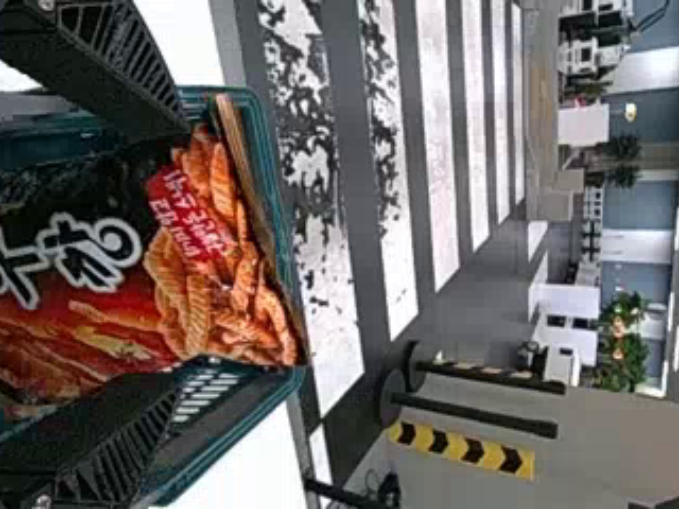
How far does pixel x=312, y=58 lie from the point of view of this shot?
184.8 centimeters
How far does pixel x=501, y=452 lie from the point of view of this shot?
230.7 centimeters
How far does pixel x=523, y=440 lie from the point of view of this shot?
242.4 centimeters
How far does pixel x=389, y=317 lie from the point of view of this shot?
258.0 centimeters
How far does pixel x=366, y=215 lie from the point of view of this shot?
229.7 centimeters
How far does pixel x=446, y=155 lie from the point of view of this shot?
328.3 centimeters
